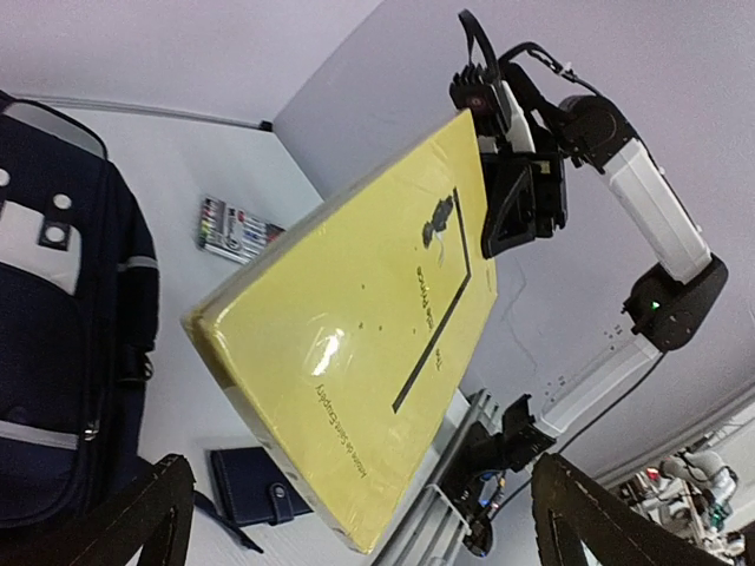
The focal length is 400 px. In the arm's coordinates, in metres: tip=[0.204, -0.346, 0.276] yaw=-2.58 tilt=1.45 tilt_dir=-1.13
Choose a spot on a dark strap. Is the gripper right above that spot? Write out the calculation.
Dark strap: pixel (205, 506)
Going straight down, the gripper lands at: (115, 558)
Gap right in the picture ≈ 0.058 m
Gap up in the picture ≈ 0.072 m
Picture right, in the arm's axes = (cos(yaw), sin(yaw)) = (cos(-2.58), sin(-2.58)) = (-0.846, -0.533)
Picture up, in the arm's axes = (-sin(yaw), cos(yaw)) = (0.533, -0.846)
Move = gap right × picture right + gap up × picture up = 0.058 × (-0.846, -0.533) + 0.072 × (0.533, -0.846) = (-0.011, -0.092) m
New position = tip + move = (0.204, -0.346) + (-0.011, -0.092) = (0.193, -0.438) m
Length of the move = √((-0.011)² + (-0.092)²) = 0.093 m
Lined up (within 0.02 m)? 0.093 ≥ 0.02, so no
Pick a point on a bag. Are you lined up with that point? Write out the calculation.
Bag: pixel (77, 250)
Going straight down, the gripper lands at: (115, 558)
Gap right in the picture ≈ -0.137 m
Gap up in the picture ≈ 0.168 m
Picture right, in the arm's axes = (cos(yaw), sin(yaw)) = (cos(-2.58), sin(-2.58)) = (-0.846, -0.533)
Picture up, in the arm's axes = (-sin(yaw), cos(yaw)) = (0.533, -0.846)
Move = gap right × picture right + gap up × picture up = -0.137 × (-0.846, -0.533) + 0.168 × (0.533, -0.846) = (0.205, -0.069) m
New position = tip + move = (0.204, -0.346) + (0.205, -0.069) = (0.409, -0.415) m
Length of the move = √(0.205² + (-0.069)²) = 0.216 m
Lined up (within 0.02 m)? 0.216 ≥ 0.02, so no
